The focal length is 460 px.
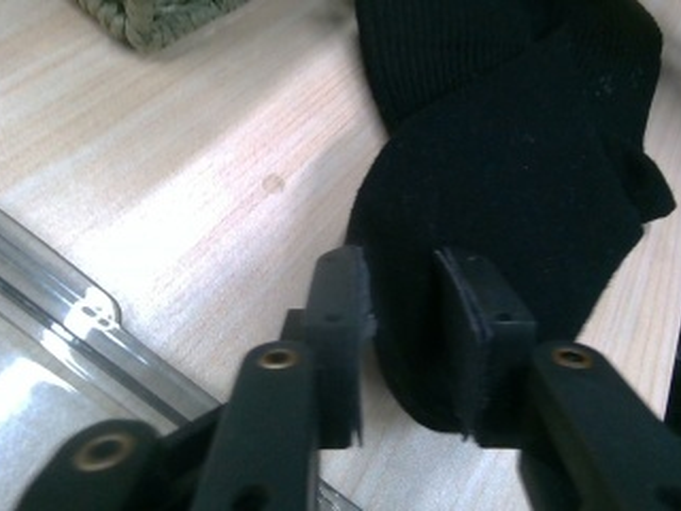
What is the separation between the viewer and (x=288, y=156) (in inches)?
5.31

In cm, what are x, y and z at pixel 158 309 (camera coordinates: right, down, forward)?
(-4.1, 1.2, 10.6)

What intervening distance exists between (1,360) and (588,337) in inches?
6.51

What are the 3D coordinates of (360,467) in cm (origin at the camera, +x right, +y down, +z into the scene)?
(0.5, 5.1, 11.0)

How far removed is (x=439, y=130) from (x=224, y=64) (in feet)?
0.22

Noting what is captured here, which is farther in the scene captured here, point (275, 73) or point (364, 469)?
point (275, 73)

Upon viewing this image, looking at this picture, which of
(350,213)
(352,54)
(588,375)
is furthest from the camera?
(352,54)

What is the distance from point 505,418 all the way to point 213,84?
0.381 feet

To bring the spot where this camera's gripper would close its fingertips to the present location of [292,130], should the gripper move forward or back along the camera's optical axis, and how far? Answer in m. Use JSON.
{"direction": "forward", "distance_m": 0.026}

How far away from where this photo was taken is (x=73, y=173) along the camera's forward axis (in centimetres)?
11.0

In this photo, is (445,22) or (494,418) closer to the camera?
(494,418)

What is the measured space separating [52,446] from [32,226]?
0.152 feet

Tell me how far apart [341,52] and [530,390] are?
13.3 cm

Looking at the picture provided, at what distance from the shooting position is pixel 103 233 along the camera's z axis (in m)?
0.11

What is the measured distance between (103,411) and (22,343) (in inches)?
0.81

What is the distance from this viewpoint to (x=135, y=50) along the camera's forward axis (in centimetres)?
12.7

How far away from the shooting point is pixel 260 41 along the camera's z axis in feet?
0.48

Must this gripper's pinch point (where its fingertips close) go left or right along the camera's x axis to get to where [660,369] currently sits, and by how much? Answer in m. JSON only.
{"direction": "right", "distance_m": 0.105}

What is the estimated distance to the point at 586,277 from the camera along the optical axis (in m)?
0.13

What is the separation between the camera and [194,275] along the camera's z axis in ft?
0.37

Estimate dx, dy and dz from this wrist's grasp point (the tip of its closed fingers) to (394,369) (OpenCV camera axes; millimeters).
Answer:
(-2, 17, -16)

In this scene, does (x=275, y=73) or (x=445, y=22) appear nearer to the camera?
(x=275, y=73)

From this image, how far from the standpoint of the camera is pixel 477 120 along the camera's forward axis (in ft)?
0.51

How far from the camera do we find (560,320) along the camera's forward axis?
0.405 feet

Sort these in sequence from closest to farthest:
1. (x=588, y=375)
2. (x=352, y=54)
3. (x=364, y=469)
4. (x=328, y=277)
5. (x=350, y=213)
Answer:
(x=588, y=375) → (x=328, y=277) → (x=364, y=469) → (x=350, y=213) → (x=352, y=54)

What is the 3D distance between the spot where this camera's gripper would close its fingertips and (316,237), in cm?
2.9

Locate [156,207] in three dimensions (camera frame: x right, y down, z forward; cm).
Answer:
(-4.5, -1.2, 11.4)
